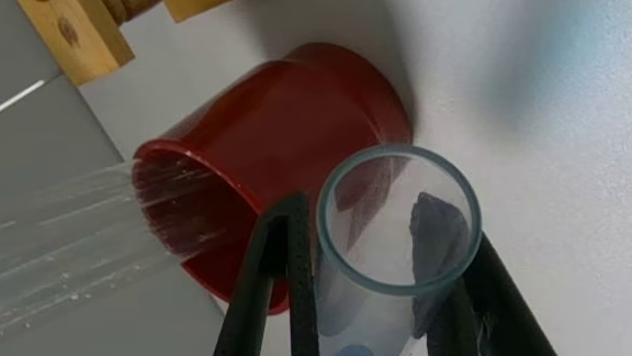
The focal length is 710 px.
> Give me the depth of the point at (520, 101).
Around 25.9 cm.
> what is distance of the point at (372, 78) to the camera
Around 28.7 cm.
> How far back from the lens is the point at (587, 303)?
Around 29.4 cm.
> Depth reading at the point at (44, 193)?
Around 44.3 cm.
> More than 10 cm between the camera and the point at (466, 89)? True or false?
True.
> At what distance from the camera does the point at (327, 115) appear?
Around 26.7 cm.
